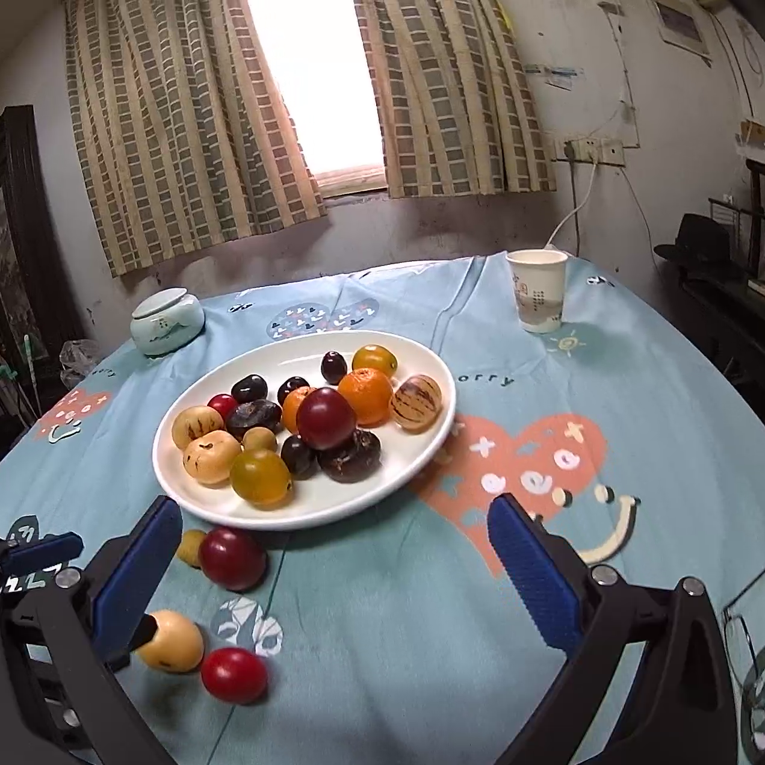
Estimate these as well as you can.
Operator: Does a 8 cm opening suffice to grasp the yellow-green fruit near [261, 476] across its width?
Robot: yes
Operator: need distance the dark red plum near [325, 417] to the blue tablecloth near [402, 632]
Measure in centimetres. Tell me briefly.
Robot: Approximately 13.5 cm.
Operator: Determine the distance from the yellow-green fruit near [261, 476] to the striped tan fruit near [416, 402]. Measure in centimetres. Tell me briefly.
Robot: About 11.8 cm.
Operator: Need the farther of the yellow-green fruit near [261, 476] and the paper cup from the camera. Tell me briefly.
Robot: The paper cup is further.
Operator: In terms of distance to the camera, which is greater: the blue tablecloth or the lidded ceramic jar? Tell me briefly.
Robot: The lidded ceramic jar is the farther one.
